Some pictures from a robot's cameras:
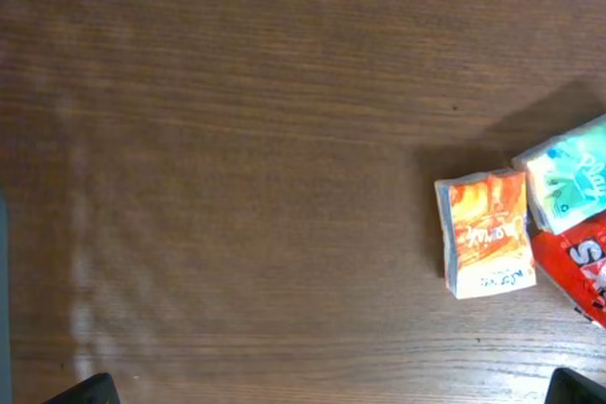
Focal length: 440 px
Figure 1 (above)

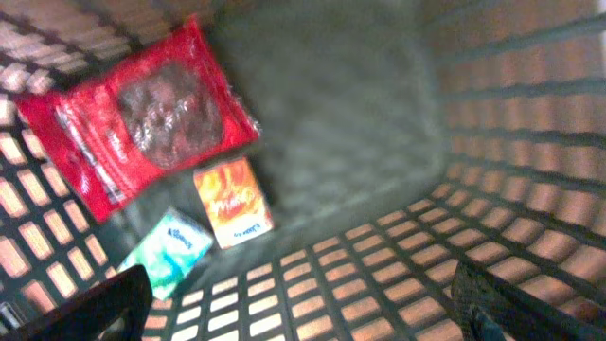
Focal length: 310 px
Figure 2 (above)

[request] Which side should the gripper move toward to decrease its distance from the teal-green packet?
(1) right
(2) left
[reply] (2)
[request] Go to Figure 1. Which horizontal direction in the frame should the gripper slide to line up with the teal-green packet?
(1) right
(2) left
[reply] (1)
